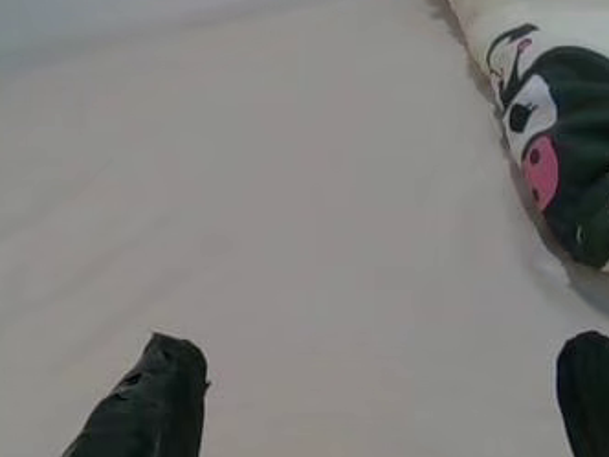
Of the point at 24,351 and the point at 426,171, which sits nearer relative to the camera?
the point at 24,351

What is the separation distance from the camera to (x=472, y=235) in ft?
1.321

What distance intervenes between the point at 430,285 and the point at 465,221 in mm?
57

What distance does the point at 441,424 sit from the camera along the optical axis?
11.81 inches

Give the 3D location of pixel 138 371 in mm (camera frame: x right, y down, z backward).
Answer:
(-21, 18, -94)

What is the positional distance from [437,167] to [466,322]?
14.5 centimetres

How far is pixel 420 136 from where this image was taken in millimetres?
507

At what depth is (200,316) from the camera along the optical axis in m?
0.392

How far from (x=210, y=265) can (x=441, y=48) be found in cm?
31.0

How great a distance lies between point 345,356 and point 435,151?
190 millimetres

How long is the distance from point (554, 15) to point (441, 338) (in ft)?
0.792

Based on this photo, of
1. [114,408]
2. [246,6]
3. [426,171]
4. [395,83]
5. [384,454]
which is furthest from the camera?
[246,6]

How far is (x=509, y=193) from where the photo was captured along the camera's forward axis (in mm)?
429

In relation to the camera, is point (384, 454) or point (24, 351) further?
point (24, 351)

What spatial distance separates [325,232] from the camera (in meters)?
0.434

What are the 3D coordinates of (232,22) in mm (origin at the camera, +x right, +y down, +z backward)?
(-75, -213, -807)

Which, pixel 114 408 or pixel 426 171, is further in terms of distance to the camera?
pixel 426 171

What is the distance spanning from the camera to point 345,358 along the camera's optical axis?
34.3 cm

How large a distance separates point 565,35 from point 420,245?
0.152 meters

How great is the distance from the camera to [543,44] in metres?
0.444

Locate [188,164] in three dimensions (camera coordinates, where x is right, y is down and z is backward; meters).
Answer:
(-0.082, -0.044, -0.539)

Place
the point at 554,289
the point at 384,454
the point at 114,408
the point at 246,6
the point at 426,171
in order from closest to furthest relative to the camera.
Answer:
1. the point at 114,408
2. the point at 384,454
3. the point at 554,289
4. the point at 426,171
5. the point at 246,6

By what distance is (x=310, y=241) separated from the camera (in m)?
0.430
